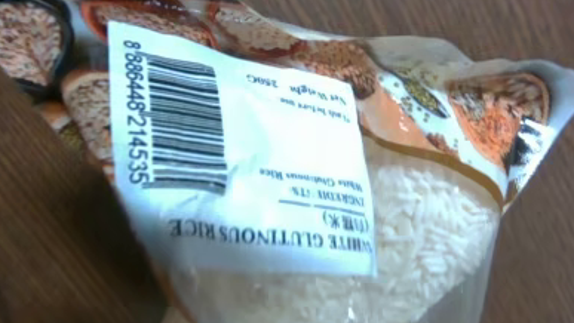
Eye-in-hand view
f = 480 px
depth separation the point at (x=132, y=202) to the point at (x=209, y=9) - 1.0 inches
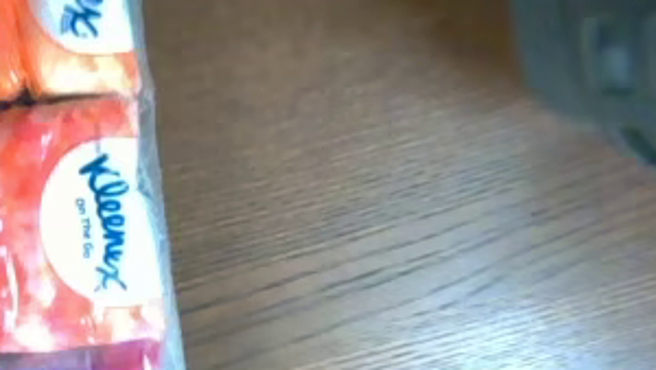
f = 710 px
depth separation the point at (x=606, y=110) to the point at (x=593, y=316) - 2.8 inches
